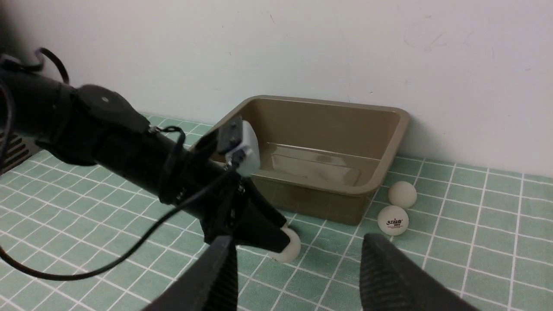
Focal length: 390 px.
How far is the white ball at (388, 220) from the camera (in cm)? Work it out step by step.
Real size ≈ 3.9 cm
Endpoints: (377, 220), (408, 220)
Size in the image = 408 - 377 = 31 px
Depth = focal length × real size / size in the image = 390 × 3.9 / 31 = 49.1 cm
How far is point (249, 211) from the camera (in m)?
0.405
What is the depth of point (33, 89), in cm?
32.4
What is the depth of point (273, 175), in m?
0.530
